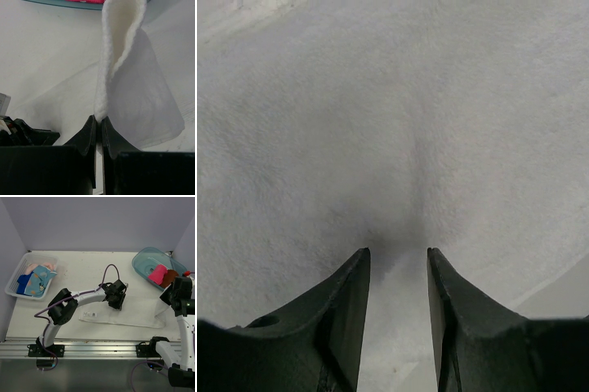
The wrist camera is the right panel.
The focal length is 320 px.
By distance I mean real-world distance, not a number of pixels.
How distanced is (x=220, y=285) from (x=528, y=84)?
7.01 inches

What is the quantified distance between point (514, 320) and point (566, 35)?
5.80 inches

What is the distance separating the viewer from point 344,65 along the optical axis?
0.13 meters

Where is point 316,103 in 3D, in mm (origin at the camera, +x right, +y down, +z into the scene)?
(-31, -38, 133)

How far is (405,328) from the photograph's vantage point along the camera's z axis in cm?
19.9

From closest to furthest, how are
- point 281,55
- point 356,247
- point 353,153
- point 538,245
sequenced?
point 281,55 < point 353,153 < point 356,247 < point 538,245

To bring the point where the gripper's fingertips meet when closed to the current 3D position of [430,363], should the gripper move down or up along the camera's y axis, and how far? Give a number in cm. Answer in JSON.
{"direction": "down", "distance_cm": 9.2}

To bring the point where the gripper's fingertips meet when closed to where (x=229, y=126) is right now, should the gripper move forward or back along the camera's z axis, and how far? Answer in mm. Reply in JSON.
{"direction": "back", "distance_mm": 20}

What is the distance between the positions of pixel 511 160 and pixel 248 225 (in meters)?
0.14

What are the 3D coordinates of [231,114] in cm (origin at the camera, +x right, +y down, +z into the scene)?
(-6.2, -3.1, 12.6)

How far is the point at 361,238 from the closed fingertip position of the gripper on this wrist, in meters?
0.03

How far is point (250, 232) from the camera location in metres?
0.15

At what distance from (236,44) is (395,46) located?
60 mm

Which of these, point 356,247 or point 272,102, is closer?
point 272,102

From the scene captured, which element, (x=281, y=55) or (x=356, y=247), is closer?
(x=281, y=55)

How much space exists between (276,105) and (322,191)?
0.04 metres

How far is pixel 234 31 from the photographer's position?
0.12 metres

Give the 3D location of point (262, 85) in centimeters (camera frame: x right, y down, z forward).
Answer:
(-5.0, -4.2, 12.5)

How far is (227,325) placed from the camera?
16.2cm

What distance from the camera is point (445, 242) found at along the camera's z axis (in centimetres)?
18.0

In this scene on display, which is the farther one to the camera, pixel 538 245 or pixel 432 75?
pixel 538 245

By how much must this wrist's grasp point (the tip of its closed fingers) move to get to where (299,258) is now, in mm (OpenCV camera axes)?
(-49, 5, 11)

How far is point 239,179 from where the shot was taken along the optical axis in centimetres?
13.7

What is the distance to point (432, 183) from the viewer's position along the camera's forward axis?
16.3 centimetres

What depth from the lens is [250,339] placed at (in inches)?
1.67

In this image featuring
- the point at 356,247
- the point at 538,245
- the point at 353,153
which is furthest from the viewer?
the point at 538,245

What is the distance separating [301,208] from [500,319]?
0.349ft
